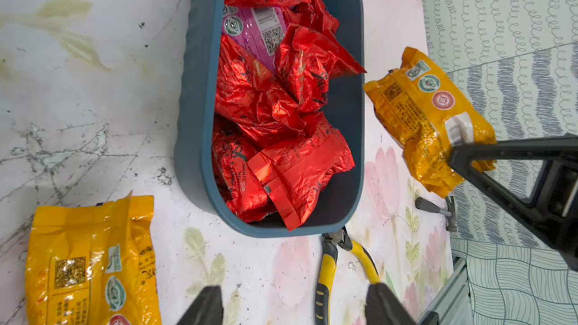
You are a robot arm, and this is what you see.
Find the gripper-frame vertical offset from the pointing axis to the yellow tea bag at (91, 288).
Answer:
0.044 m down
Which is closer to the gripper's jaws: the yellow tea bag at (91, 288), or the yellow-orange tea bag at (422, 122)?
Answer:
the yellow tea bag
